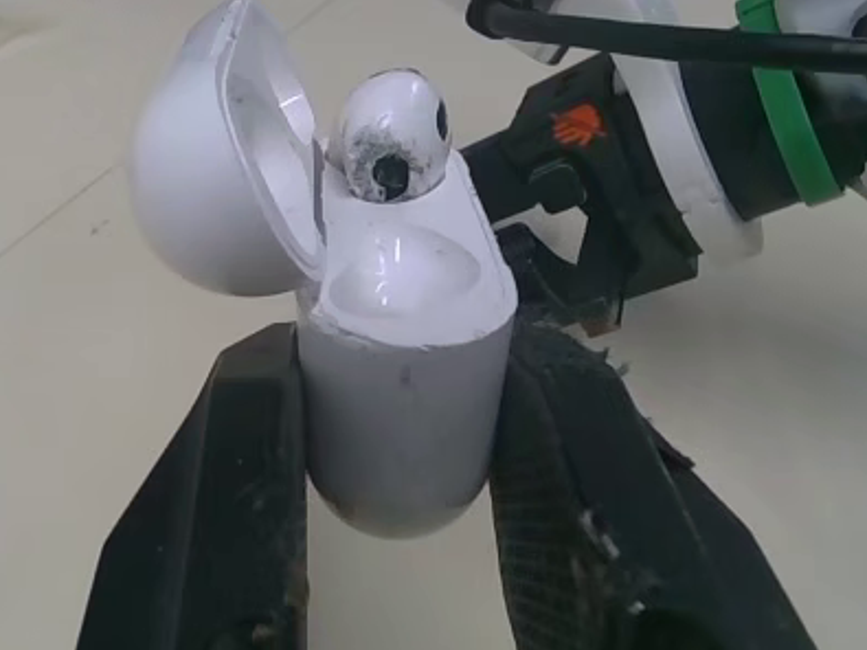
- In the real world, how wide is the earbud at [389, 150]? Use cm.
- about 1.2 cm
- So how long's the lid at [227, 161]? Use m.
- about 0.029 m
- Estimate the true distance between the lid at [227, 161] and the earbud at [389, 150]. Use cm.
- about 1.8 cm
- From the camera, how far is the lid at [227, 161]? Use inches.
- about 2.9 in
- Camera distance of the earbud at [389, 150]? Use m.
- about 0.085 m
